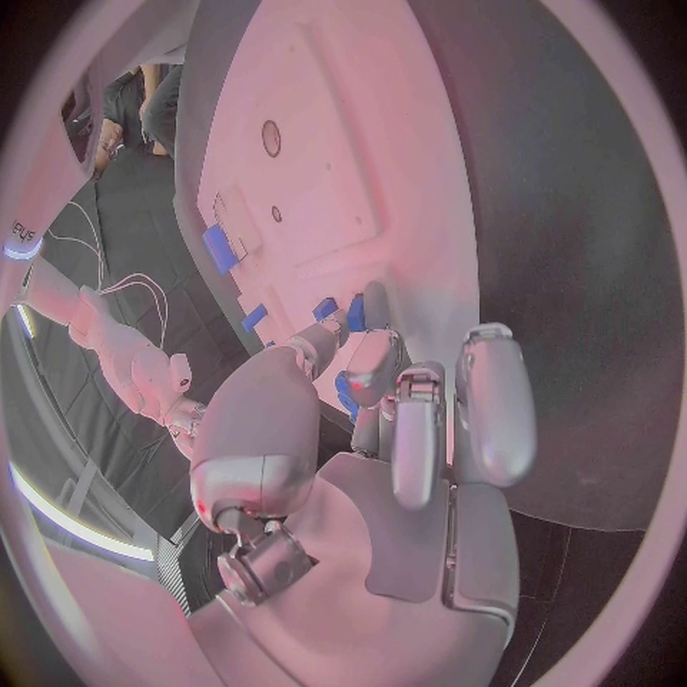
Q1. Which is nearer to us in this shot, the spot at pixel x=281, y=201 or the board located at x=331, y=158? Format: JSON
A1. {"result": "board located at x=331, y=158"}

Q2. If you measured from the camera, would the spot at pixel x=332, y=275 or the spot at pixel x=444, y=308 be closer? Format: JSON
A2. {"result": "spot at pixel x=444, y=308"}

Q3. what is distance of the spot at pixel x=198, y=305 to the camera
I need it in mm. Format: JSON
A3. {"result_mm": 973}

